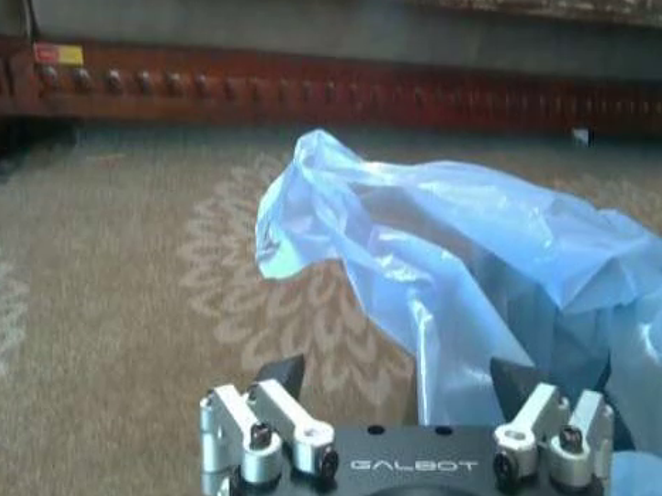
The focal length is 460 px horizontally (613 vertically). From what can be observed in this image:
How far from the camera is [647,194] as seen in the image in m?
0.91

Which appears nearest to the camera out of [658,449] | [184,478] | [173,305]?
[658,449]

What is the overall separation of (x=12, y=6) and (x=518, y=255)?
672 millimetres

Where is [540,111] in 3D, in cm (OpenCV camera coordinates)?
(41.5, -20.3, 86.7)

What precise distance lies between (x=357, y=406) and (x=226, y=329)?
17.6cm

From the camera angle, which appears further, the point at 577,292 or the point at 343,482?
the point at 577,292

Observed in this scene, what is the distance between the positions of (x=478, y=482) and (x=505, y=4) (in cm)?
67.9

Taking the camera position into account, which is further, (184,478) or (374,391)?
(374,391)

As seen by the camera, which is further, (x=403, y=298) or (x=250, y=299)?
(x=250, y=299)

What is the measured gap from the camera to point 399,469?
0.13 m

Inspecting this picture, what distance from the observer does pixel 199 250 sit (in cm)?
66.4

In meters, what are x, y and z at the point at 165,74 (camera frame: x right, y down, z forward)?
(-0.238, -0.190, 0.689)

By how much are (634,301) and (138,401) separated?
1.525 ft

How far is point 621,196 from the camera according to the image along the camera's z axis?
91.0 centimetres

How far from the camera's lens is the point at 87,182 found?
0.74 m

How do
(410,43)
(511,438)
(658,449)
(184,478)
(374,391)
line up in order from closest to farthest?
(511,438) < (658,449) < (184,478) < (374,391) < (410,43)

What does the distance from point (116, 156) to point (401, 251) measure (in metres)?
0.69

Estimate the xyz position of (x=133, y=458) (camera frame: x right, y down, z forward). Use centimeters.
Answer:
(-18.7, 15.1, 47.1)

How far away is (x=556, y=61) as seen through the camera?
835 mm

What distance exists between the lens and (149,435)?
19.20 inches

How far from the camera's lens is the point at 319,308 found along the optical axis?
24.25 inches

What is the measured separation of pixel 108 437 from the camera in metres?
0.48

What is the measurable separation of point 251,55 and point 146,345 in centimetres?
35.3
